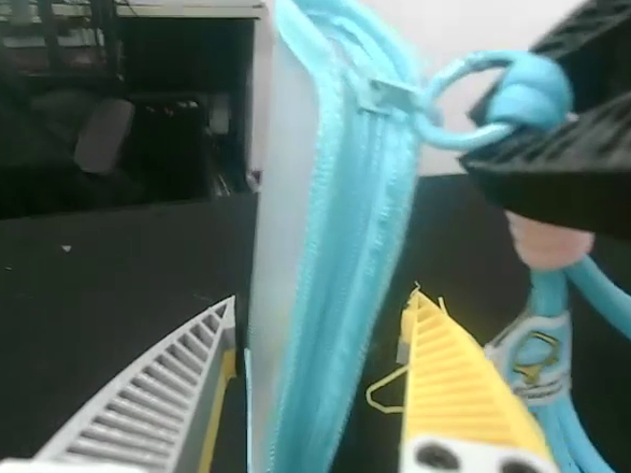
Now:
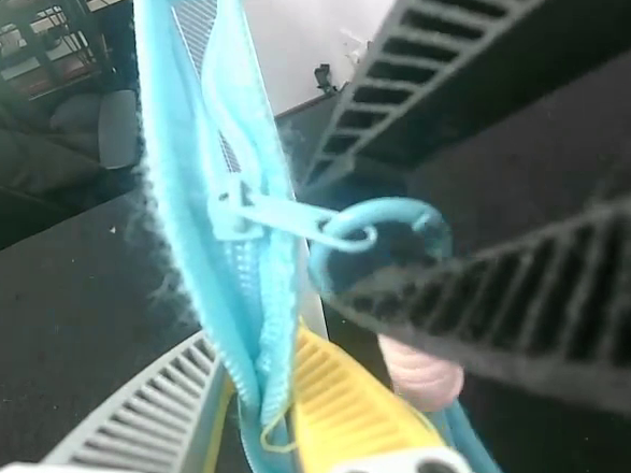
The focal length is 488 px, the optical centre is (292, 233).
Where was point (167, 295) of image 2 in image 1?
hidden
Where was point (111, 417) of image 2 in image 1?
on the gripper
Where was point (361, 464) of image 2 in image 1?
on the gripper
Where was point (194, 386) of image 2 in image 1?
on the gripper
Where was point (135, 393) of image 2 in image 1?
on the gripper
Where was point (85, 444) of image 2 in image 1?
on the gripper
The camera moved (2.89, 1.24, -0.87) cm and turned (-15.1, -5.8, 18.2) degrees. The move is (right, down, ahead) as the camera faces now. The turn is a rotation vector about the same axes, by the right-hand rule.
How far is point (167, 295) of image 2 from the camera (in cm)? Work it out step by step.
Match in image 1: hidden, so can't triangulate
Depth by eye ≈ 32.5 cm
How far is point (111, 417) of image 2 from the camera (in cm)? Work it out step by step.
Match in image 1: it moves with the camera, so can't triangulate
Depth by eye ≈ 8.9 cm
